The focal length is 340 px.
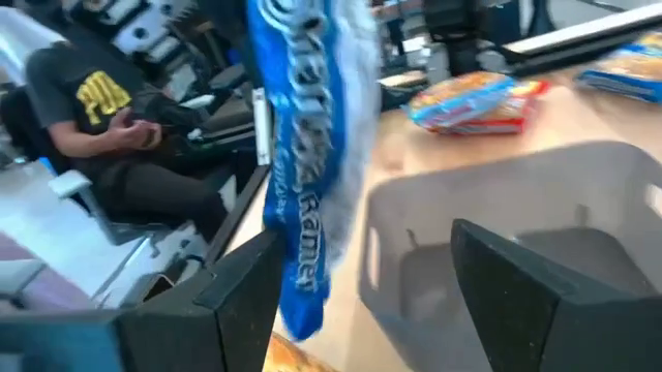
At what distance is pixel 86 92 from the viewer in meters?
1.270

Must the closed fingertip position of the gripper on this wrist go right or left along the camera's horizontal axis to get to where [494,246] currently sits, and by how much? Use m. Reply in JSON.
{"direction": "right", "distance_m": 0.032}

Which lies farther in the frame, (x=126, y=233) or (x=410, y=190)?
(x=126, y=233)

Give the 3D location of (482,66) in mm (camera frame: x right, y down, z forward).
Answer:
(254, -202, 560)

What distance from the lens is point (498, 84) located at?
407mm

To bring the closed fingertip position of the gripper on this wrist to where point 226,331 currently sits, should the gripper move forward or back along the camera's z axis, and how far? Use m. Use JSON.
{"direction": "back", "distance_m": 0.047}

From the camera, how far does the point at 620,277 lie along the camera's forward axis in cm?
23.4

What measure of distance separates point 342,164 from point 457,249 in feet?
0.139

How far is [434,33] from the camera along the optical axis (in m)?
0.555

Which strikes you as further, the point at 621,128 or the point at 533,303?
the point at 621,128

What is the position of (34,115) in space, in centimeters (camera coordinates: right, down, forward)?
(-113.9, -27.9, 128.7)

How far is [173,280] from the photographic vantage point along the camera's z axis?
0.367 m

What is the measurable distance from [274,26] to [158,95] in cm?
71.7

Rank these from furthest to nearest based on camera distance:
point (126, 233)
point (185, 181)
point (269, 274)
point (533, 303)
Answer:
point (126, 233), point (185, 181), point (269, 274), point (533, 303)

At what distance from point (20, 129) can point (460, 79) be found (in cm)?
161.3

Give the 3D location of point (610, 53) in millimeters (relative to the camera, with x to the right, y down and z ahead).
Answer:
(430, -206, 512)

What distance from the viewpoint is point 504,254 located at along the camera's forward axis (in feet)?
0.265

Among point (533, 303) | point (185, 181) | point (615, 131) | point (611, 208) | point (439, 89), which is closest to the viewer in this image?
point (533, 303)

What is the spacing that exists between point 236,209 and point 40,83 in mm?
1215

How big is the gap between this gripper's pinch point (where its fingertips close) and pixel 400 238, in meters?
0.221

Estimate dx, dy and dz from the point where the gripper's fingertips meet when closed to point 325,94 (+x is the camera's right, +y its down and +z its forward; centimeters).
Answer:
(-1.2, -4.4, -1.7)

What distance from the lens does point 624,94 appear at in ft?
1.354

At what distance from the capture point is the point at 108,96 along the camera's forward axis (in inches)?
51.08

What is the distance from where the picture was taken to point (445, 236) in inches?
12.37

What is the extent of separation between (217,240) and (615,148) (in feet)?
1.417

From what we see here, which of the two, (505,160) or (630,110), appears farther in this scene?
(630,110)

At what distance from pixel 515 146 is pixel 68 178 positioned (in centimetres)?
154.4
